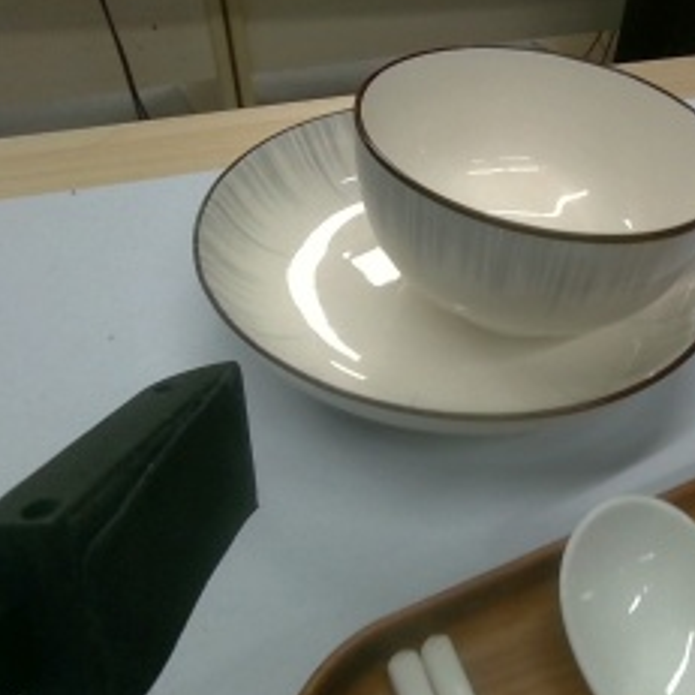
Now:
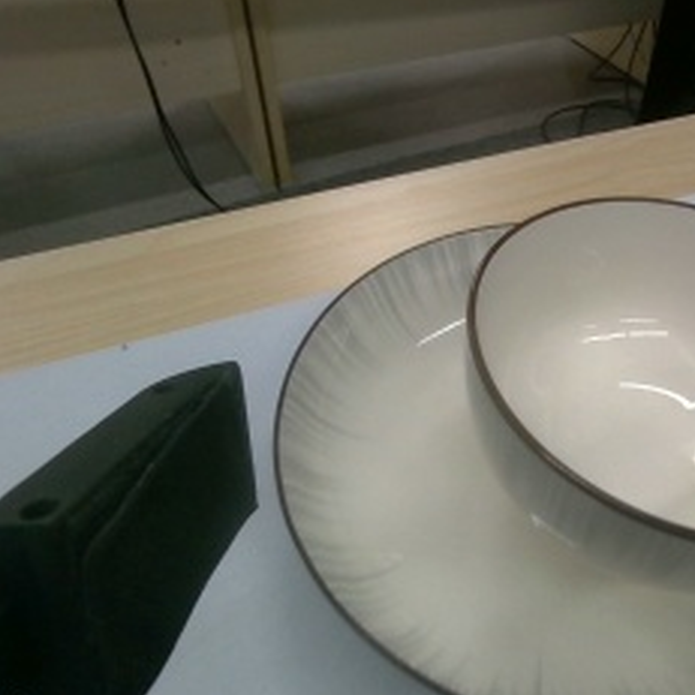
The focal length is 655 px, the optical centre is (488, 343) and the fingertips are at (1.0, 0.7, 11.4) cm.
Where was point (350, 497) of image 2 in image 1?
[271, 291]
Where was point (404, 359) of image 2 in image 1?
[322, 201]
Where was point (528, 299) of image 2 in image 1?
[416, 130]
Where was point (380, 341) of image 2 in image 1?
[303, 185]
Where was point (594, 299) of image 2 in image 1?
[475, 137]
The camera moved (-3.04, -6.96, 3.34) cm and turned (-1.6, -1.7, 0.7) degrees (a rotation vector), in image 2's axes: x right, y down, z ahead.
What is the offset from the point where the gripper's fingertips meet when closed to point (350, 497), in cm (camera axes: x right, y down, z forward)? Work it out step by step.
Match in image 1: (271, 291)
Lens distortion: small
With the camera's turn undone = (271, 291) rotated by (1.6, 1.7, -0.7) degrees = (291, 276)
Shift in y = 276 - 497 = -221 px
Pixels from centre = 276 - 343 = -67 px
Depth = (focal length * move down - pixels from centre * move ahead) / shift = (655 * (-6.96) - (-67) * 3.34) / (-221) = (-4558.8 - (-223.78)) / (-221) = -4335.02 / (-221) = 19.6 cm
Right of the camera = (x - centre x) * depth / focal length = (350 - 488) * 19.6 / 655 = -4.1 cm
Down from the camera = (y - centre y) * depth / focal length = (497 - 343) * 19.6 / 655 = 4.6 cm
Offset = (right, down, depth) - fingertips = (-4.1, 4.6, 19.6) - (1.0, 0.7, 11.4) = (-5.1, 3.9, 8.2) cm
If I closed now, would that point be between the fingertips? no
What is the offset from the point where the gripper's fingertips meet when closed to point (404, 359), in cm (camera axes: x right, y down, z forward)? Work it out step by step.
Match in image 1: (322, 201)
Lens distortion: small
With the camera's turn undone = (322, 201) rotated by (1.6, 1.7, -0.7) degrees = (340, 185)
Shift in y = 185 - 359 = -174 px
Pixels from centre = 185 - 343 = -158 px
Depth = (focal length * move down - pixels from centre * move ahead) / shift = (655 * (-6.96) - (-158) * 3.34) / (-174) = (-4558.8 - (-527.72)) / (-174) = -4031.08 / (-174) = 23.2 cm
Right of the camera = (x - centre x) * depth / focal length = (404 - 488) * 23.2 / 655 = -3.0 cm
Down from the camera = (y - centre y) * depth / focal length = (359 - 343) * 23.2 / 655 = 0.6 cm
Offset = (right, down, depth) - fingertips = (-3.0, 0.6, 23.2) - (1.0, 0.7, 11.4) = (-4.0, -0.1, 11.8) cm
If I closed now, would that point be between the fingertips? no
